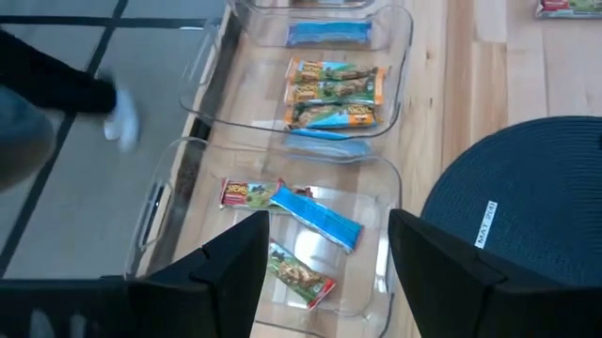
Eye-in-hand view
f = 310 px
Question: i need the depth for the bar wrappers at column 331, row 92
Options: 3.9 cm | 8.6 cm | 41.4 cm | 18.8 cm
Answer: 41.4 cm

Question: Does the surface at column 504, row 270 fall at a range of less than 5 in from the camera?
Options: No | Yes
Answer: Yes

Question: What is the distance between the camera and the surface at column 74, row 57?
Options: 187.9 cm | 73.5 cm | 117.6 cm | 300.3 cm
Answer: 187.9 cm

